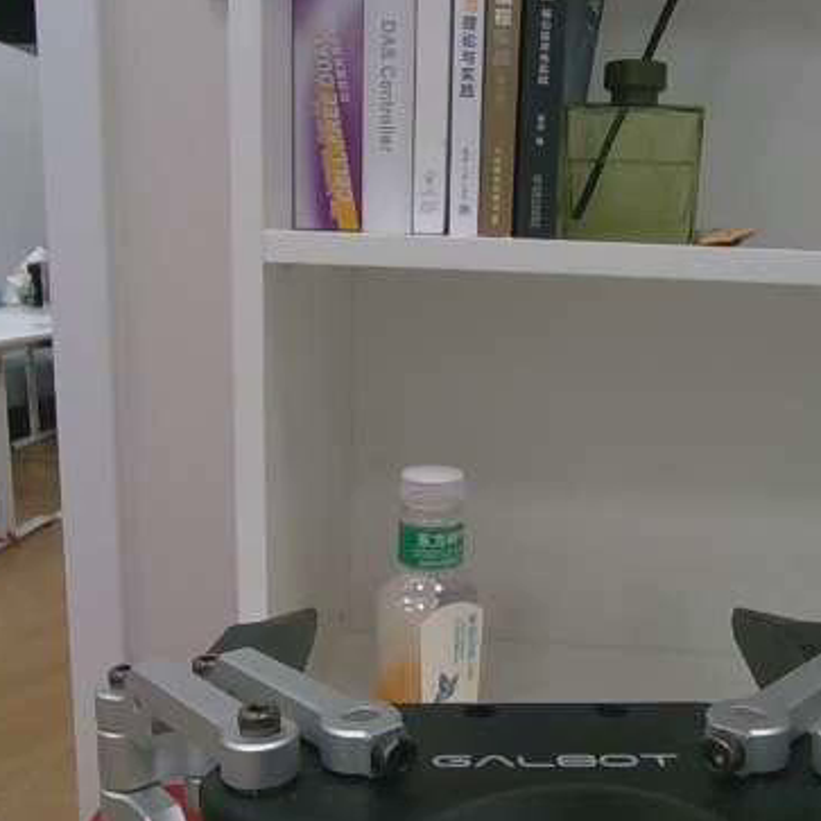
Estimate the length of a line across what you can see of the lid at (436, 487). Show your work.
Real size ≈ 3.8 cm
Edge pixels: (401, 487), (464, 487)
Size in the image = 464 − 401 = 63 px
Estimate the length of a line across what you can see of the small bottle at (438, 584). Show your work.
Real size ≈ 5.3 cm
Edge pixels: (385, 583), (471, 585)
Size in the image = √((471 − 385)² + (585 − 583)²) = 86 px
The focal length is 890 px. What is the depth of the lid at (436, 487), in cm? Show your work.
Depth = focal length × real size ÷ size in the image = 890 × 3.8 ÷ 63 = 53.7 cm
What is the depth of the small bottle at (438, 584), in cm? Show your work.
Depth = focal length × real size ÷ size in the image = 890 × 5.3 ÷ 86 = 54.8 cm
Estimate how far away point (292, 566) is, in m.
0.586
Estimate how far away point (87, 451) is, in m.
0.782
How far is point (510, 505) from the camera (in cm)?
76.3
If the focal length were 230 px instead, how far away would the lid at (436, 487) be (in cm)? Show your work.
Depth = focal length × real size ÷ size in the image = 230 × 3.8 ÷ 63 = 13.9 cm
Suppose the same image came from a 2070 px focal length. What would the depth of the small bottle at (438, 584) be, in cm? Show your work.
Depth = focal length × real size ÷ size in the image = 2070 × 5.3 ÷ 86 = 127.6 cm
